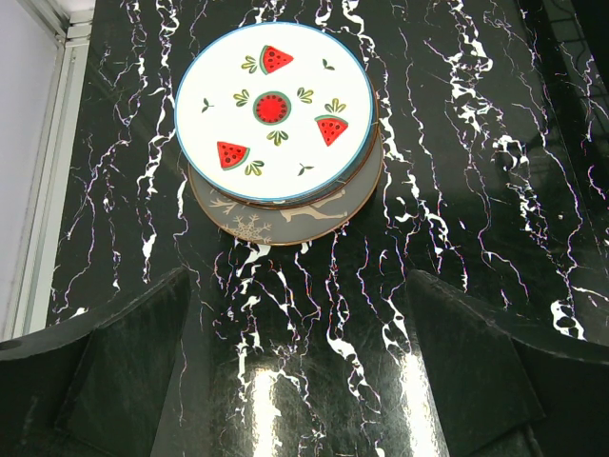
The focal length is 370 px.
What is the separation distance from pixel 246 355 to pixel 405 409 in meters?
0.160

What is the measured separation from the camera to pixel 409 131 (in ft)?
1.429

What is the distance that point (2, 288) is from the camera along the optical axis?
0.444m

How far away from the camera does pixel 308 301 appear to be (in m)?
0.383

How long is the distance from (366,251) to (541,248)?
18.0 centimetres

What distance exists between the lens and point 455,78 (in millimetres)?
455

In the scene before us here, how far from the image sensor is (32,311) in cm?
41.4

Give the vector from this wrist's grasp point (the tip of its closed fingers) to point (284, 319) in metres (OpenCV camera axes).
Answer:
(-0.019, 0.070, 0.230)

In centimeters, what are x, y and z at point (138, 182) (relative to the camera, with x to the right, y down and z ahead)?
(-20.2, -6.0, 44.6)

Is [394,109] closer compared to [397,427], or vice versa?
[397,427]

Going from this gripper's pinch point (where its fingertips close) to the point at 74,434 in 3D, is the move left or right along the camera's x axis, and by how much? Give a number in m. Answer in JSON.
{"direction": "left", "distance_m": 0.045}

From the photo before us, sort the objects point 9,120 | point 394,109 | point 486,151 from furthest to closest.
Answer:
point 9,120 > point 394,109 > point 486,151

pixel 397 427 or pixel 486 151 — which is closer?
pixel 397 427

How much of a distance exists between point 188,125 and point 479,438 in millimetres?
379

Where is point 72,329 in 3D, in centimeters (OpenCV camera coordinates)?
(-5.4, 2.3, 8.5)

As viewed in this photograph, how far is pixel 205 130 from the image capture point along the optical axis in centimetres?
39.0

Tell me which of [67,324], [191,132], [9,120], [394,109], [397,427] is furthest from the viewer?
[9,120]

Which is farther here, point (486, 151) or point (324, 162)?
point (486, 151)

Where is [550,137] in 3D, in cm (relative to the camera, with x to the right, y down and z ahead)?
(27.9, -10.8, 41.8)

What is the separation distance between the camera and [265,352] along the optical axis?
0.370 meters

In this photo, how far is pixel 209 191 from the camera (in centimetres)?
40.0

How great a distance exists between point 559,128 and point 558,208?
102 millimetres

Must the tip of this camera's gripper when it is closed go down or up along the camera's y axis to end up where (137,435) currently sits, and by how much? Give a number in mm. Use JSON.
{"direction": "down", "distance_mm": 37}

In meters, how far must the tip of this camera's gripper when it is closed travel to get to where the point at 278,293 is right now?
0.245

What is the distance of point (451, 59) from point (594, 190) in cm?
22.5

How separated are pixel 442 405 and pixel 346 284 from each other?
0.885 feet

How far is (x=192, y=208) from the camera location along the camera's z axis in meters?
0.428
